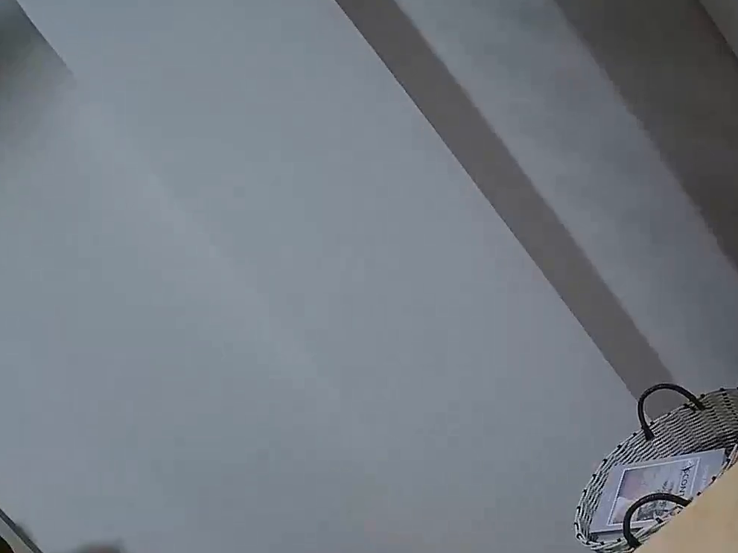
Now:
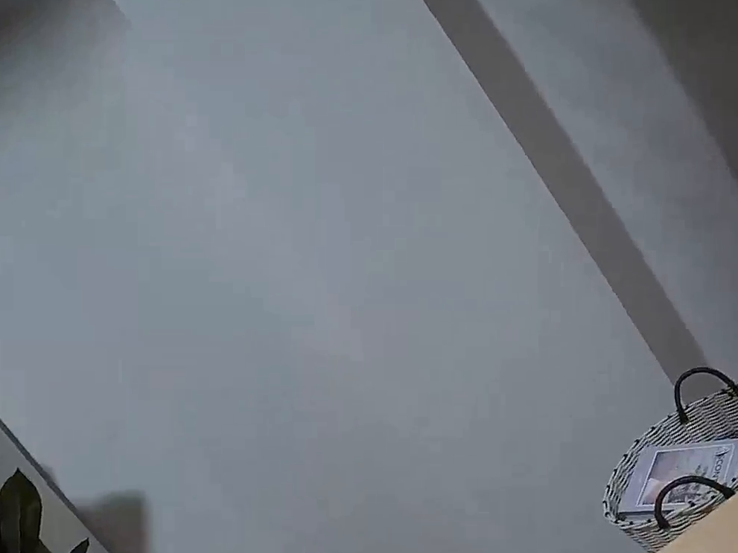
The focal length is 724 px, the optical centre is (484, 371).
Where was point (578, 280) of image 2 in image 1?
[537, 306]
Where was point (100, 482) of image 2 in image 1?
[74, 535]
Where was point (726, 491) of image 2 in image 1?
[690, 507]
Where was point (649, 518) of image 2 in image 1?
[618, 537]
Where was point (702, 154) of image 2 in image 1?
[652, 173]
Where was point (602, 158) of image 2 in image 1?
[554, 183]
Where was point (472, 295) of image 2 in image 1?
[434, 327]
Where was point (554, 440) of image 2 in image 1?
[524, 464]
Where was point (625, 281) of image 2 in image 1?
[585, 302]
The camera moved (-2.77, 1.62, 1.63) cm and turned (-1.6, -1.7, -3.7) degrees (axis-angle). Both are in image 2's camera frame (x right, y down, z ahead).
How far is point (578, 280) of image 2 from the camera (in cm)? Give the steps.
Same point in image 1: (537, 306)
Lens distortion: small
Without the rotation = (537, 306) rotated by (1.6, 1.7, 3.7) degrees = (564, 290)
Disparity in x = 564 − 578 = -14 px
Pixels from centre = 564 − 484 = 80 px
Depth = (focal length × move right − pixels from centre × move ahead) / disparity = (724 × (-2.77) − 80 × 1.63) / (-14) = (-2005.48 − 130.4) / (-14) = -2135.88 / (-14) = 152.6 cm
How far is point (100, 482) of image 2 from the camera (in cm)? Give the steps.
Same point in image 1: (74, 535)
Lens distortion: too large to triangulate
Estimated depth ≈ 162.4 cm
